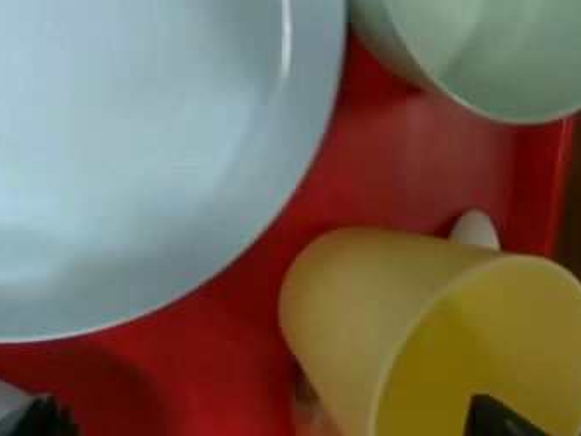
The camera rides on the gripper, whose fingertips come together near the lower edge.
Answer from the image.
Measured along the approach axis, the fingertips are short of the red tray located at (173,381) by 9.0 centimeters.
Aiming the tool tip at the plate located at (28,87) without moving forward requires 7.1 centimeters left and 3.6 centimeters up.
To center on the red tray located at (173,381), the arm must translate left.
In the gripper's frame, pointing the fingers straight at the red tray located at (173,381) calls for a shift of 3.4 centimeters left and 7.1 centimeters down.
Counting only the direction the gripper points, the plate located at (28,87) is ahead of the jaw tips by 9.7 centimeters.
